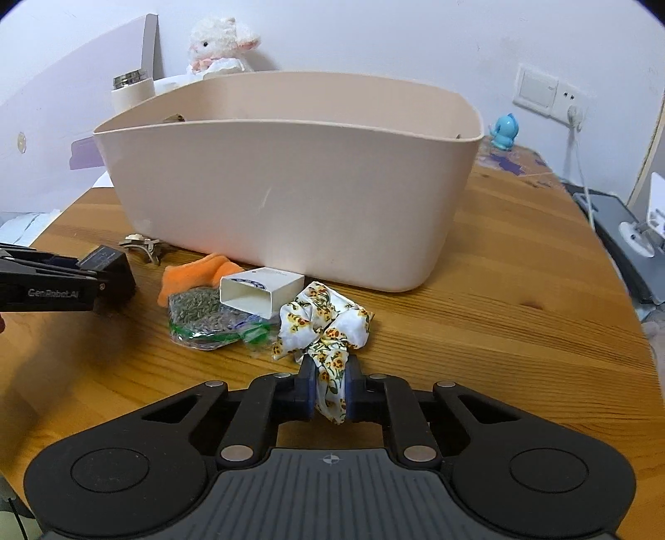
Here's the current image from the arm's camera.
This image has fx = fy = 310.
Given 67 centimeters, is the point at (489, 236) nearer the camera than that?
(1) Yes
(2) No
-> 1
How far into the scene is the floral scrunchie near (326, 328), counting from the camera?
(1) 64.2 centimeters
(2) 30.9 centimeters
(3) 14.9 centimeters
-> 3
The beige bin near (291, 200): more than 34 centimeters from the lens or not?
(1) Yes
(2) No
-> 2
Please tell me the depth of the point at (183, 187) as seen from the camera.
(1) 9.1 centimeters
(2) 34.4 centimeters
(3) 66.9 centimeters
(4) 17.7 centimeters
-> 4
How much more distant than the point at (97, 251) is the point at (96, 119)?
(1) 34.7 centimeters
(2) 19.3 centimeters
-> 1
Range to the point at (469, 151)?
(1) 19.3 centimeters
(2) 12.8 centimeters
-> 2
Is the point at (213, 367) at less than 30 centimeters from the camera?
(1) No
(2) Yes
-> 2
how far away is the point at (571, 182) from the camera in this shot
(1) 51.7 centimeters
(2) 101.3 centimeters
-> 1
